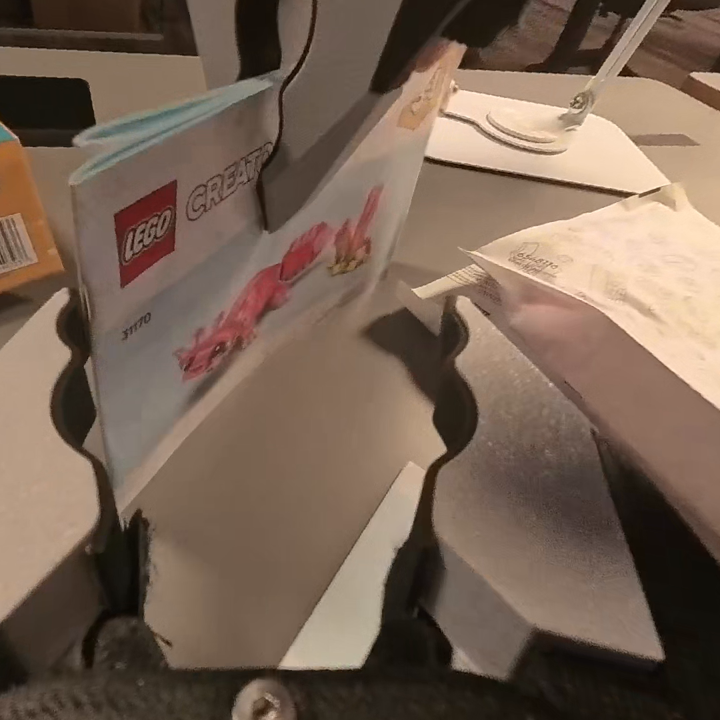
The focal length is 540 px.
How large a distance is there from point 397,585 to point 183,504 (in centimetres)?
7.7

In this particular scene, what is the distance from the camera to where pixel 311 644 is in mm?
165

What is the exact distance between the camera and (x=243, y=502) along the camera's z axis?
0.190m

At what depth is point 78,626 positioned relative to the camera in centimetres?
6.4

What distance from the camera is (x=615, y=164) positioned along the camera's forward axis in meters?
0.491

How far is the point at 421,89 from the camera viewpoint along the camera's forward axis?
19.8cm

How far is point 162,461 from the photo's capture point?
0.624 feet

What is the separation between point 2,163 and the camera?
0.646ft

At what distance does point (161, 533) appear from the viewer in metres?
0.174

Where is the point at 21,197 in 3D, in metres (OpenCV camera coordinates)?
(-0.146, -0.070, 0.206)

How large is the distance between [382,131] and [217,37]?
0.077 metres

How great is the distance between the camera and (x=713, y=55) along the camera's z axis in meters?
3.941

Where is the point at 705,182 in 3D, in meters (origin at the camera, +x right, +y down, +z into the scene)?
(0.286, -0.154, 0.515)

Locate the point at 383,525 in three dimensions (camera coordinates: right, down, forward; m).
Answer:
(0.005, 0.059, 0.199)
